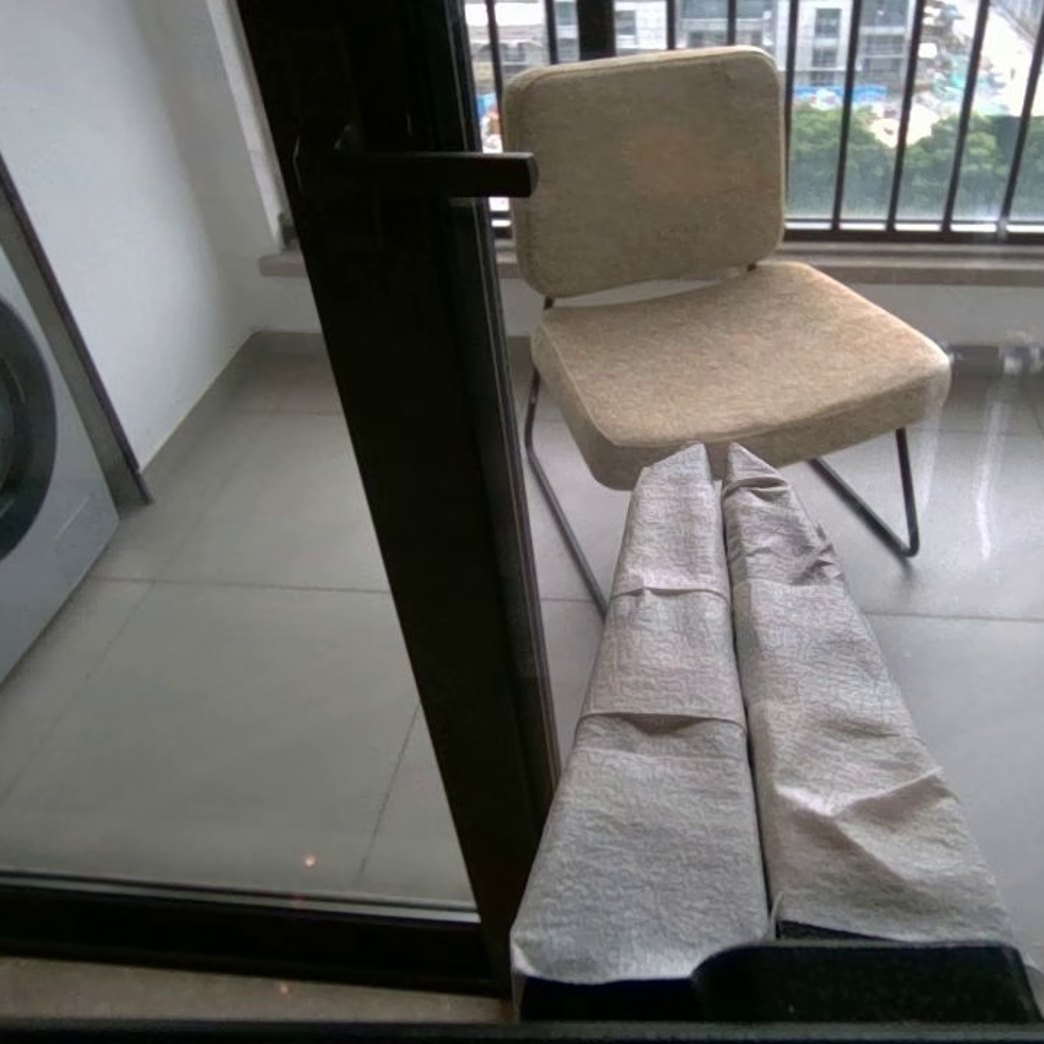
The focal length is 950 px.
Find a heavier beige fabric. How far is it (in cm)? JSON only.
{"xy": [650, 128], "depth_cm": 161.8}
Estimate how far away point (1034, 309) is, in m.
2.045
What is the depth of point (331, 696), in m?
1.411
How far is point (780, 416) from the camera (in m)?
1.423
